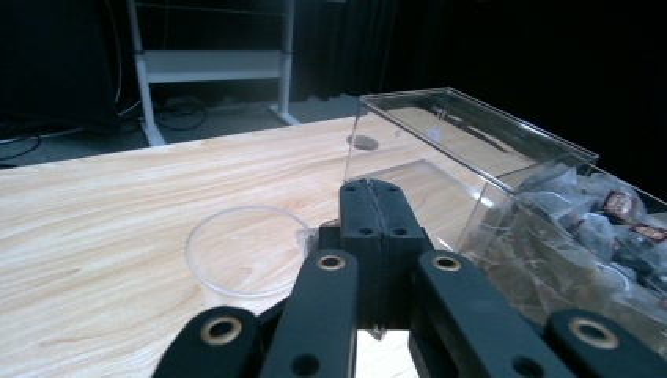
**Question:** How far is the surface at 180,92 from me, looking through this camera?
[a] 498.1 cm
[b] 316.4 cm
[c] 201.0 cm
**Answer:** [c] 201.0 cm

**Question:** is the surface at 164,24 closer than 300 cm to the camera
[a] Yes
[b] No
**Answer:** [a] Yes

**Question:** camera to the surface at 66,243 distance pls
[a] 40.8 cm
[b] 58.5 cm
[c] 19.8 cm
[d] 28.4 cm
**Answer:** [d] 28.4 cm

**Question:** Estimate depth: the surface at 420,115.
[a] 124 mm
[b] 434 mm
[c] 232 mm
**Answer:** [b] 434 mm

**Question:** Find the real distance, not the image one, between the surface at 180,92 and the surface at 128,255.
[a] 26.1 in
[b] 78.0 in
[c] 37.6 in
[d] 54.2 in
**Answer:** [b] 78.0 in

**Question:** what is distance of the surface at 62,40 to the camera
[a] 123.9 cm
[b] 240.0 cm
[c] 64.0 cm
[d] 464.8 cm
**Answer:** [a] 123.9 cm

